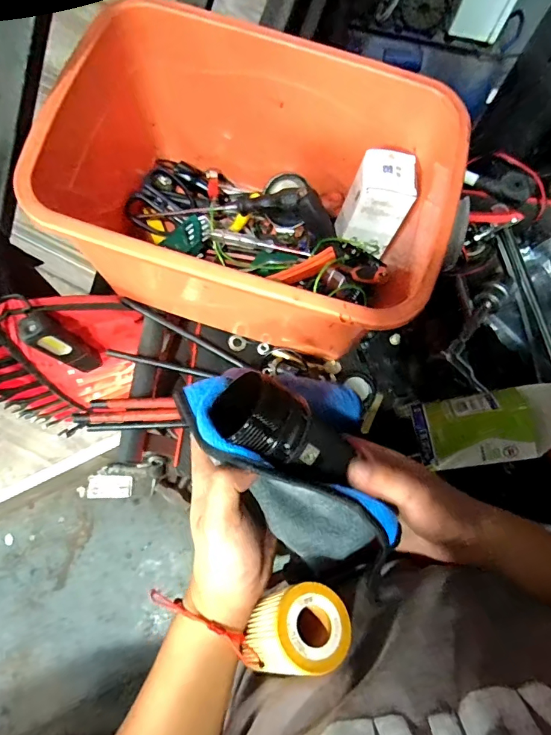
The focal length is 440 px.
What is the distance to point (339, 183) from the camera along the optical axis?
1.826 feet

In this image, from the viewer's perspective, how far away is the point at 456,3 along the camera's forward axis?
1151mm

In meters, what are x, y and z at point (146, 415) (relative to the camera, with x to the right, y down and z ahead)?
(-0.159, 0.060, 0.530)

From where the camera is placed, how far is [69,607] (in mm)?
1214

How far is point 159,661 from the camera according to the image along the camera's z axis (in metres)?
0.300

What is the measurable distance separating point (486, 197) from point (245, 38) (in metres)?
0.398

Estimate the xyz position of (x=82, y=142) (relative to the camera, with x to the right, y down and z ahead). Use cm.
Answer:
(-20.0, -23.2, 45.2)

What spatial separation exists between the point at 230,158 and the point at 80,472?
1.046 metres

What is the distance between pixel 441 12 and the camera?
117.9cm

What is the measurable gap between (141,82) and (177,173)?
109mm

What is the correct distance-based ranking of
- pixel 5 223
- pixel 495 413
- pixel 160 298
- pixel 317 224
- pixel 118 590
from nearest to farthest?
pixel 5 223
pixel 495 413
pixel 317 224
pixel 160 298
pixel 118 590

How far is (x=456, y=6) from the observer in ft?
3.802

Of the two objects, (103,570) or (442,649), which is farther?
(103,570)

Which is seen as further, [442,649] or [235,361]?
[235,361]

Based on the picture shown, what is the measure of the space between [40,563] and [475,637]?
4.329 feet

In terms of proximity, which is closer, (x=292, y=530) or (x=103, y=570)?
(x=292, y=530)

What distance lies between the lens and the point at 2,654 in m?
1.157

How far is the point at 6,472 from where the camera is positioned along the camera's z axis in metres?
1.088

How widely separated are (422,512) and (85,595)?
1.254 metres

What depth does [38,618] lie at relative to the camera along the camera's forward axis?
3.924 feet

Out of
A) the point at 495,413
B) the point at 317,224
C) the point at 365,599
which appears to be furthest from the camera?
the point at 317,224

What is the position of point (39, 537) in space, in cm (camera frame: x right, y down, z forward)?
(-69.0, 49.7, 123.5)

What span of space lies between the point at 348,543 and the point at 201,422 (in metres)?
0.140
